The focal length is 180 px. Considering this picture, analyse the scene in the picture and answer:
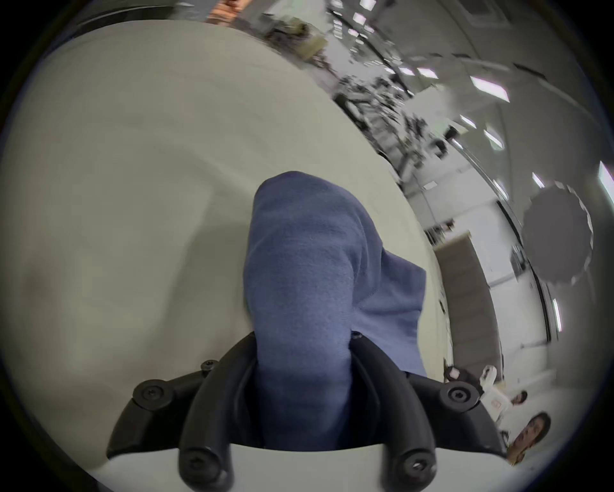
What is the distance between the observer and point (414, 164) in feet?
7.17

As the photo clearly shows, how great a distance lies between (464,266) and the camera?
3.317 ft

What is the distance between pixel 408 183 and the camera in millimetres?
3411

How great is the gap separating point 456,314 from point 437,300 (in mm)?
550

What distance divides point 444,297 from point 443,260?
372mm

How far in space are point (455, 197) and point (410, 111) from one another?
3.66m

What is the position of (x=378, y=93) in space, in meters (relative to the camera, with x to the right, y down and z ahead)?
(1.331, -2.875, 2.436)

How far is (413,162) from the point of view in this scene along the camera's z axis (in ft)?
7.11

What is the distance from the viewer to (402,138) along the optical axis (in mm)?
2909

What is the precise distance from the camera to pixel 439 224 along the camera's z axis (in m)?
2.44

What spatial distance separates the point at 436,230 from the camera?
256.7cm

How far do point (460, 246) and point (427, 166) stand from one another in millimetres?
3091

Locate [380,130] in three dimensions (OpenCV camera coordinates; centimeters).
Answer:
(175.2, -279.4, 354.6)

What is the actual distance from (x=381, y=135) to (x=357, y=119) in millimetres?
894

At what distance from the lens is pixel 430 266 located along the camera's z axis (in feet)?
2.40

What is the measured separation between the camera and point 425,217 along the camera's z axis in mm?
2721

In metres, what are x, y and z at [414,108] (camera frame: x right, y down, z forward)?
(3.251, -4.202, 3.791)

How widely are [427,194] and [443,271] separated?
2.46 meters
